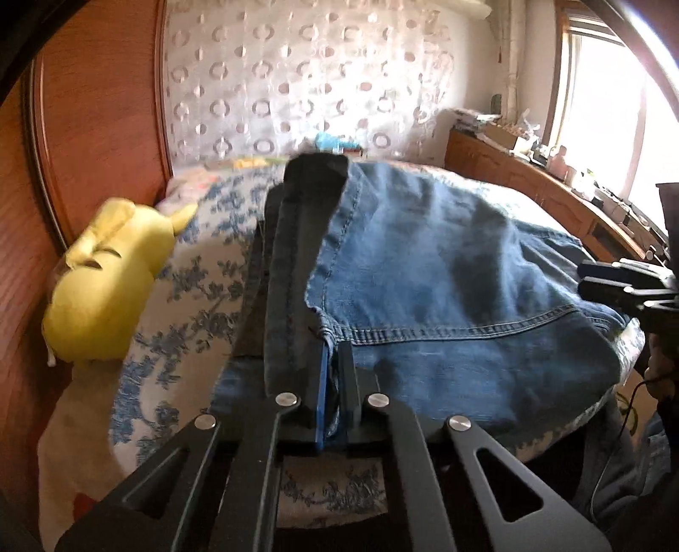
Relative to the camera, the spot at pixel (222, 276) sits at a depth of 208 mm.
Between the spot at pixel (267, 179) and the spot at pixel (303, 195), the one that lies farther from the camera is the spot at pixel (267, 179).
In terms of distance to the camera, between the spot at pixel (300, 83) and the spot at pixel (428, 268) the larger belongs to the spot at pixel (300, 83).
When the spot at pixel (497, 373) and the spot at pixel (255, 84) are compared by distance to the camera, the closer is the spot at pixel (497, 373).
